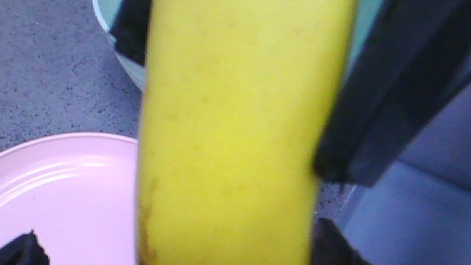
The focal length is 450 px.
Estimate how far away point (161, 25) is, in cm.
7.7
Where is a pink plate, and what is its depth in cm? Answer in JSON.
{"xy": [63, 187], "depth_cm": 31.6}
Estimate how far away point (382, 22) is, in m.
0.060
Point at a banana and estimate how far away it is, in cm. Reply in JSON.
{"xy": [247, 44], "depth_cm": 7.0}
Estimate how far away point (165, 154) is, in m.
0.073
